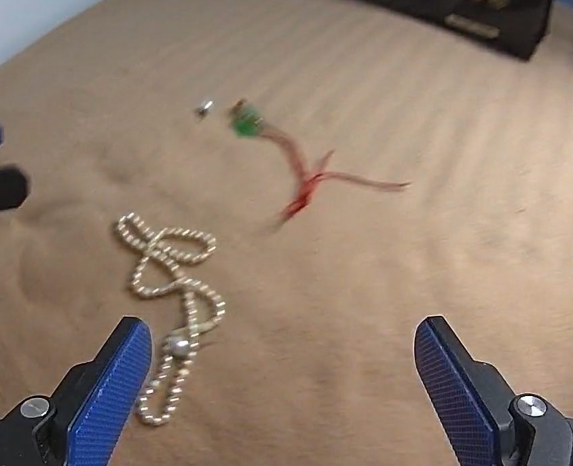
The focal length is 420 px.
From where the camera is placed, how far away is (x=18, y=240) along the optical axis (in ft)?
0.725

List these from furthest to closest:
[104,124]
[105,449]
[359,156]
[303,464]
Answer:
[104,124] > [359,156] > [303,464] > [105,449]

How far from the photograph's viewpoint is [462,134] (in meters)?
0.240

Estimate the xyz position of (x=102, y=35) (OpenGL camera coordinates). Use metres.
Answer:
(-0.189, 0.200, -0.363)

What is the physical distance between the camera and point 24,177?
149mm

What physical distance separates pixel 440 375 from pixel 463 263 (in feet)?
0.354

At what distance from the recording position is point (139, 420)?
15.9cm

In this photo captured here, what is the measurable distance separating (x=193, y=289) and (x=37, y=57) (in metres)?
0.348

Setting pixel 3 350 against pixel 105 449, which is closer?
pixel 105 449

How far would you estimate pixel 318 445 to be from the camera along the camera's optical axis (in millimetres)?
148

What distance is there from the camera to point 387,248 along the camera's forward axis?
197 millimetres

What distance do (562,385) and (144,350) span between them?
0.168 m

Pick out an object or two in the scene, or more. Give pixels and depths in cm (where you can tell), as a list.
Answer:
- red cord [247,123]
- small pearl earring [205,109]: 27.0 cm

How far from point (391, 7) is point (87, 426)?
1.318 ft

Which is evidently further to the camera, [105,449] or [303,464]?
[303,464]

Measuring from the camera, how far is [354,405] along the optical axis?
0.156 m

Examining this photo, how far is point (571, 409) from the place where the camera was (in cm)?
13.9

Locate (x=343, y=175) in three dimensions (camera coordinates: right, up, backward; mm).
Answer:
(31, 31, -226)
